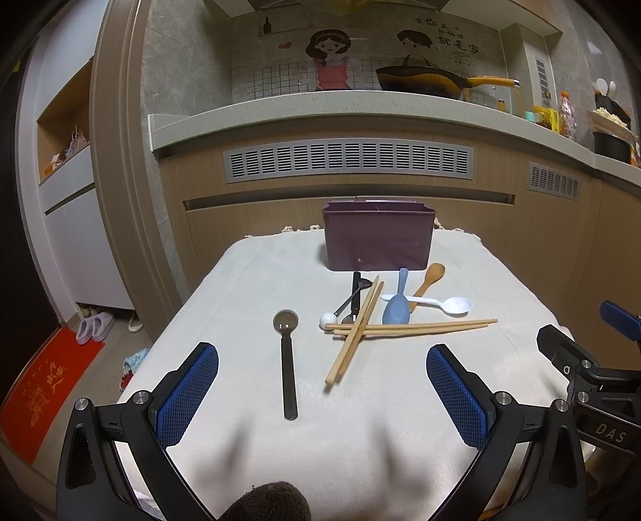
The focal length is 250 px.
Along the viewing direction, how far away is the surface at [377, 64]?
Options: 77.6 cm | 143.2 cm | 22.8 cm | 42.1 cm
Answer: 77.6 cm
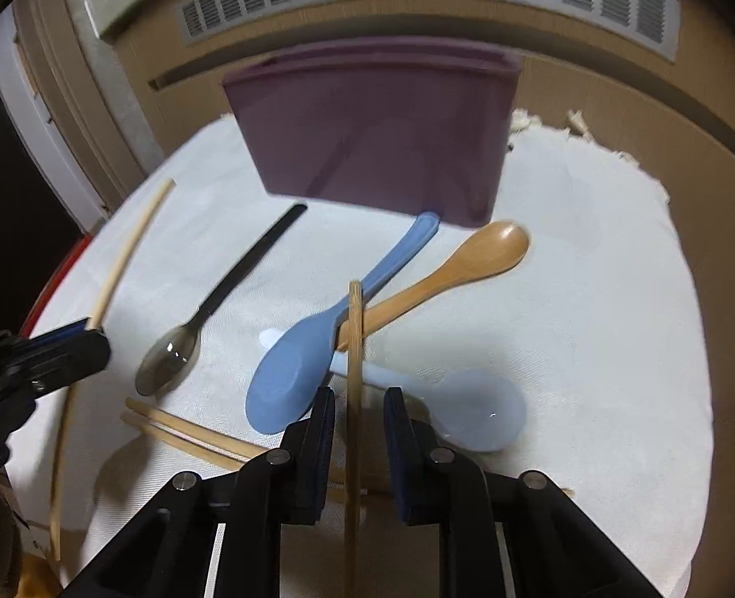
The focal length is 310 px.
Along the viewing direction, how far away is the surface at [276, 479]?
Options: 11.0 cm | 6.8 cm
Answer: 6.8 cm
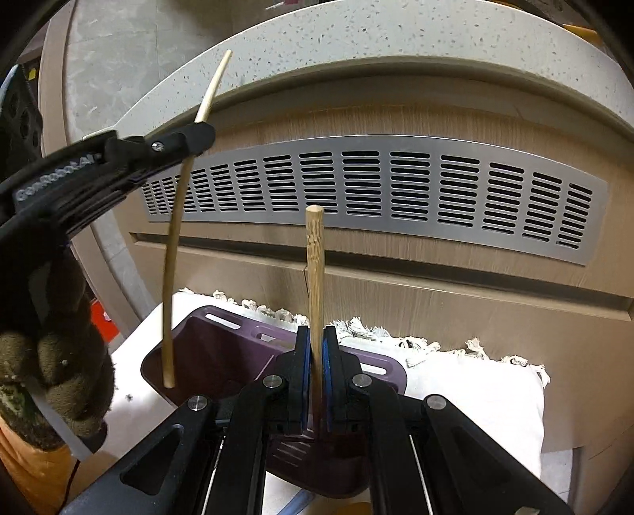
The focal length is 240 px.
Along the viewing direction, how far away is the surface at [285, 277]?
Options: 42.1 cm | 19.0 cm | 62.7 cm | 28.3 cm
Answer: 28.3 cm
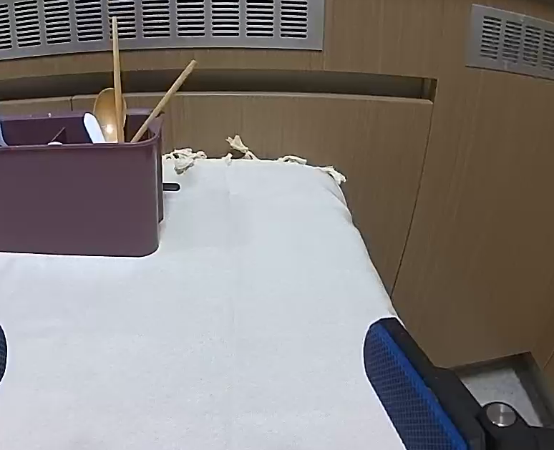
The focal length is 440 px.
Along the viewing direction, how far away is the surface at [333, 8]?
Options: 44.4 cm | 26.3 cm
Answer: 44.4 cm
